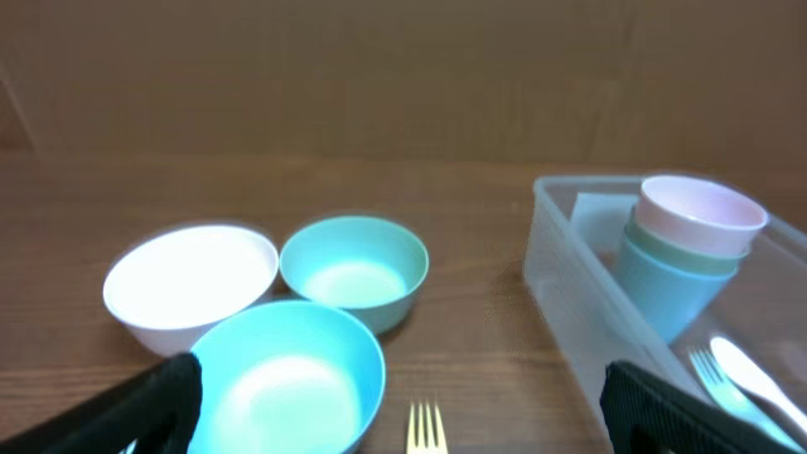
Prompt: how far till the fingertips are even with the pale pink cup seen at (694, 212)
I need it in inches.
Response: 7.0 inches along the approach axis.

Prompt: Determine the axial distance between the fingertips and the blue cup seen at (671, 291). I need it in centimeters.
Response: Approx. 16.7 centimeters.

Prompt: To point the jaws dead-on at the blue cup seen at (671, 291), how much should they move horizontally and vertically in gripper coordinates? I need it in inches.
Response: To center the blue cup seen at (671, 291) on the tool axis, the gripper moves 7.4 inches right and 3.7 inches down.

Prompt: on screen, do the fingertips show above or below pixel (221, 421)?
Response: In the photo, the fingertips are above pixel (221, 421).

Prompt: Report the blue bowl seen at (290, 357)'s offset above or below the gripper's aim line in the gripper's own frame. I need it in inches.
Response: The gripper's vertical error to the blue bowl seen at (290, 357), expressed in its own frame, is 5.4 inches down.

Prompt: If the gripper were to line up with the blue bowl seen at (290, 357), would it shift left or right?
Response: Should be left.

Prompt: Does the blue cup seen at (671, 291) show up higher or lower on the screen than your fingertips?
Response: In the frame, the blue cup seen at (671, 291) appears higher than the fingertips.

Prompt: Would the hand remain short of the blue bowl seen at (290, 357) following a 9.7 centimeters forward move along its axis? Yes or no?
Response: Yes.

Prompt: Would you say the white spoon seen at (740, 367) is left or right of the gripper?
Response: I'm going with right.

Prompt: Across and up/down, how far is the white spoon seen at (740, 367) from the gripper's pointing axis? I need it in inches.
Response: The alignment correction needed for the white spoon seen at (740, 367) in gripper coordinates is 10.4 inches right and 6.6 inches down.

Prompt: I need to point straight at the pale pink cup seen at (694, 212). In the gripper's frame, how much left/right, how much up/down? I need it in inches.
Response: It's 7.6 inches right and 1.5 inches down in the gripper's frame.

